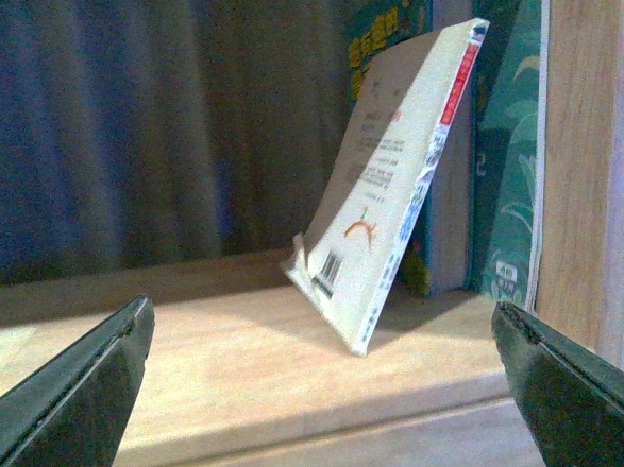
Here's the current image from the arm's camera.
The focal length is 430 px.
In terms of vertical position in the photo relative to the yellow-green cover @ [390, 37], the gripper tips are further down.
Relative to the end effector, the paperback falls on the right.
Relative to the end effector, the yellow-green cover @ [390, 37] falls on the right.
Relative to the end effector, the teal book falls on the right.
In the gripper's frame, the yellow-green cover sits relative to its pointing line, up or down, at 3.0 cm up.
